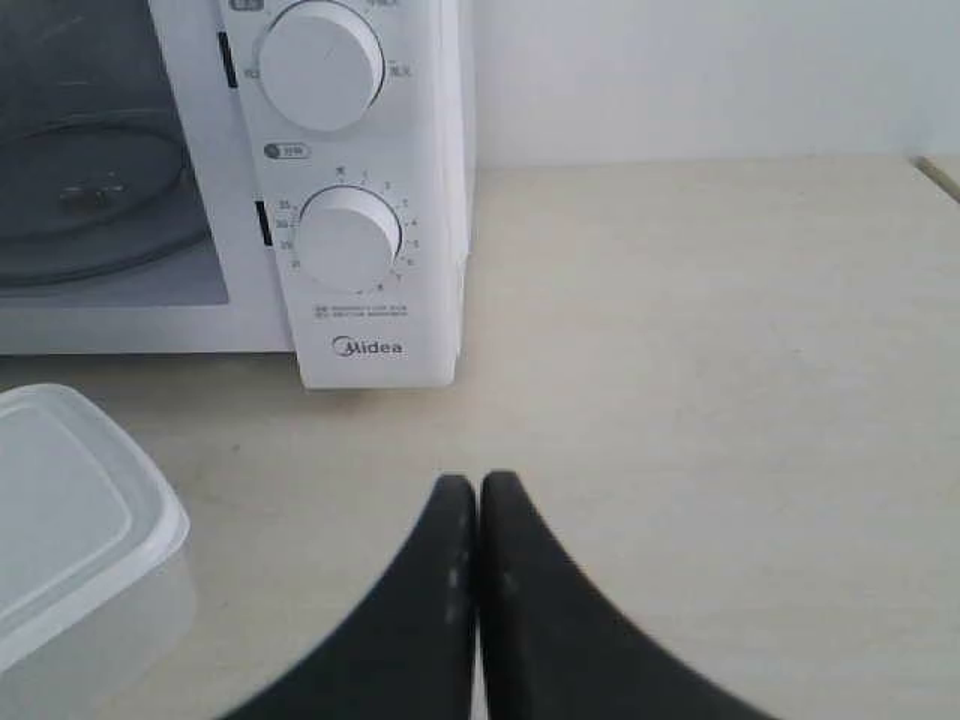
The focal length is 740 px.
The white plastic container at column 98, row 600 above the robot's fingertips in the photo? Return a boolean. false
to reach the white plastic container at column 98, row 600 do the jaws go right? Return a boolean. false
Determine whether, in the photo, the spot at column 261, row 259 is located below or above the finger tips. above
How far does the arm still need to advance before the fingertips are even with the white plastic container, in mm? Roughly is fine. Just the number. 101
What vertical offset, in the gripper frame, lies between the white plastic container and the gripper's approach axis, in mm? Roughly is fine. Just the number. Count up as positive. -100
